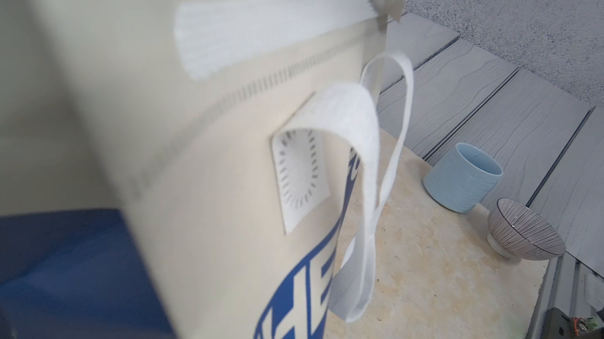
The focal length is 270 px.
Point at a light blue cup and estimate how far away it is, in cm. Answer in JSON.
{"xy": [460, 180], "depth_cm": 47.3}
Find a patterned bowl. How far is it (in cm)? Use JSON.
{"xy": [519, 240], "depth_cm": 41.7}
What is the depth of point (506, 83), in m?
0.522
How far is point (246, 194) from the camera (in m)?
0.057
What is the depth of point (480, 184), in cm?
46.3
